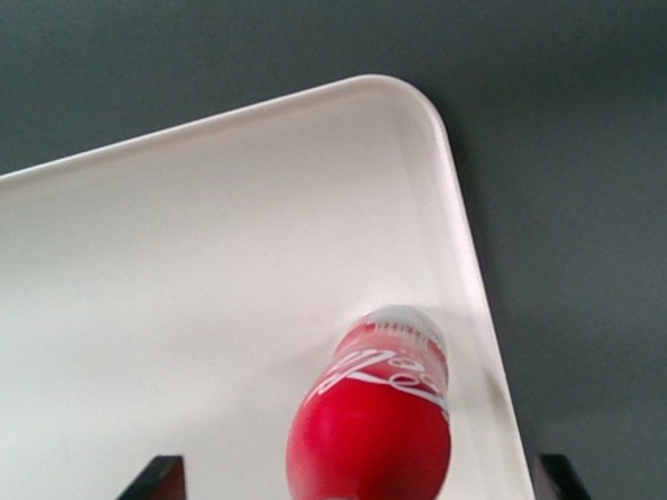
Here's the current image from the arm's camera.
> What's the z-distance of the red coke bottle located at [367, 488] from the camera? In centimetres, please. Roughly is fine. Write numbers in words.
Fourteen centimetres.
> How far would I have to move to get from the red coke bottle located at [367, 488] to the surface at [473, 58] in a straight line? In centimetres, please. Roughly is fine. Write numbers in words.
Twenty centimetres.
> Between the surface at [254, 79] and the surface at [360, 389], how far is it? In centimetres, please. Roughly is fine. Write numbers in words.
Seventeen centimetres.
> Find the real distance, not the image one, between the surface at [602, 163] and the surface at [176, 326]. In centimetres, please. Roughly is fine. Write numbers in words.
Twenty-one centimetres.
> How far back from the lens is the surface at [207, 187]? In centimetres, please. Roughly is fine. Write numbers in words.
Twenty-nine centimetres.
